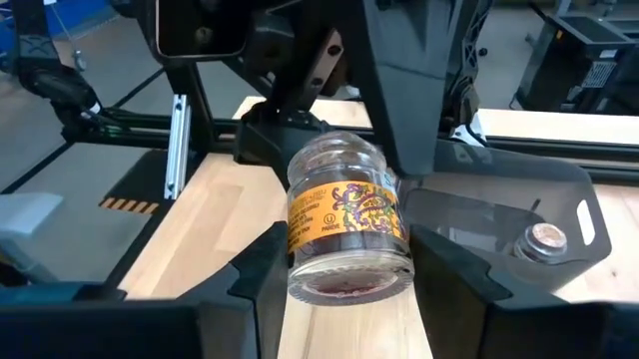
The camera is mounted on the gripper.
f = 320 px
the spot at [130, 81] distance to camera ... 2644 millimetres.
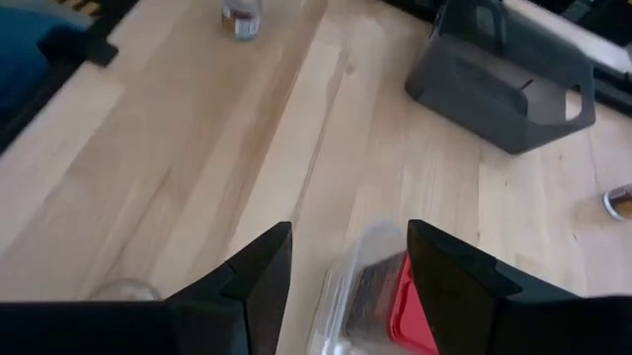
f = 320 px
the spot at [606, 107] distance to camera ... 508 millimetres.
